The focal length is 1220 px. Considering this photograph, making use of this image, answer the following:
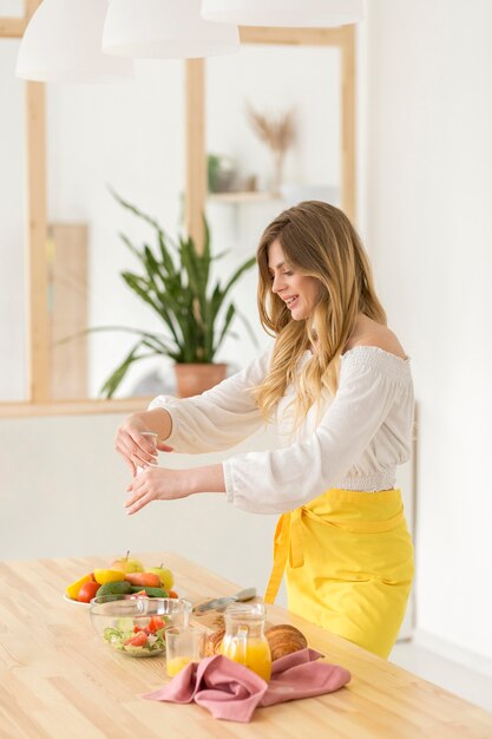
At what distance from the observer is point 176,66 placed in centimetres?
487

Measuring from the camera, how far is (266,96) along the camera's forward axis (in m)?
5.00

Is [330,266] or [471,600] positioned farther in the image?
[471,600]

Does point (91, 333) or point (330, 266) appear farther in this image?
point (91, 333)

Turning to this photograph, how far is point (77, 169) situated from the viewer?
4703 mm

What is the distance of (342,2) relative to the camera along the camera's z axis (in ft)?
6.49

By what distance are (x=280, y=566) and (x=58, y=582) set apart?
50 cm

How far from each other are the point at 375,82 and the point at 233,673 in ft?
11.8

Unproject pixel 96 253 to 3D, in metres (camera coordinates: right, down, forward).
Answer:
(-0.59, -0.46, 4.80)

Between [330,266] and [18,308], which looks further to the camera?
[18,308]

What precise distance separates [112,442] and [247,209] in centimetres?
119

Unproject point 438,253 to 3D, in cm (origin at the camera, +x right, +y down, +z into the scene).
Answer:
(73, -44, 466)

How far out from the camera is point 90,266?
4.79 m

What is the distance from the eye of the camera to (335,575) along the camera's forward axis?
8.29 ft

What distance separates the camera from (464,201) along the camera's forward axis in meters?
4.50

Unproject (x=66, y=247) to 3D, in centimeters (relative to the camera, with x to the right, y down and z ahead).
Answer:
(-70, -47, 475)

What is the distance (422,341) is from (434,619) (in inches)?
42.9

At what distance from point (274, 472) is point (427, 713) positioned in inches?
22.8

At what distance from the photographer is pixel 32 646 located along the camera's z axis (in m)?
2.20

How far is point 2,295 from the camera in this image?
15.2 ft

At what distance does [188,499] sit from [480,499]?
1076 millimetres
